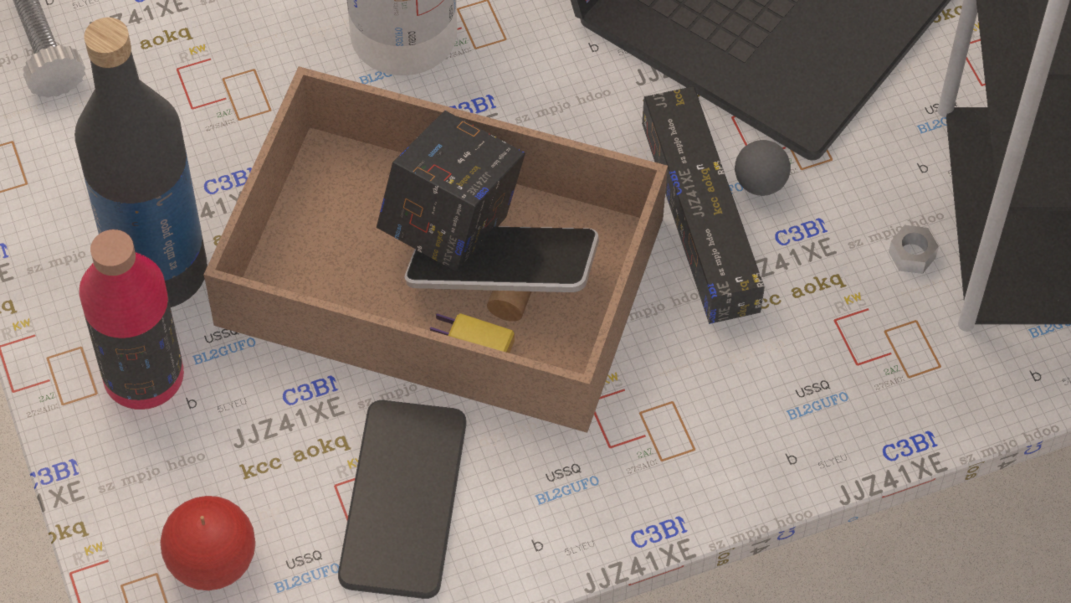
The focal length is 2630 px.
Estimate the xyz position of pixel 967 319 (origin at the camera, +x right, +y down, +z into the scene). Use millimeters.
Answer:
(329, 14, 2005)

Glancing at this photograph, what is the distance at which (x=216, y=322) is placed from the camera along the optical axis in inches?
79.30

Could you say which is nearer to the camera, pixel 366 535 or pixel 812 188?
pixel 366 535

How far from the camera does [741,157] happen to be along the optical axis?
6.757ft

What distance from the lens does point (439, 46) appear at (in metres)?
2.128

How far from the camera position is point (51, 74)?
2.103m

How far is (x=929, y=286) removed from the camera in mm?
2041

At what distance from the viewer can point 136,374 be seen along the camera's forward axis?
76.23 inches

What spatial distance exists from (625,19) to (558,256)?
0.262 metres

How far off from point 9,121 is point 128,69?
1.115 feet

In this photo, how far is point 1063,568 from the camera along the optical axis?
2.861 m

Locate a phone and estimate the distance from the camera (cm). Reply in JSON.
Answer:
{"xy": [402, 499], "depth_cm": 193.5}

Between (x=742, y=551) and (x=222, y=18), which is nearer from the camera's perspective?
(x=742, y=551)

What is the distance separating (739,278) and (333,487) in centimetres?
34.5

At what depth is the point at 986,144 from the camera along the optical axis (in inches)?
82.79

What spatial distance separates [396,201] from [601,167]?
16.3 cm

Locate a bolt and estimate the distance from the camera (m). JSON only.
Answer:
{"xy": [48, 57], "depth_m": 2.091}

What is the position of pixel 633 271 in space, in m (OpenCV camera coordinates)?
(0.074, -0.022, 1.981)
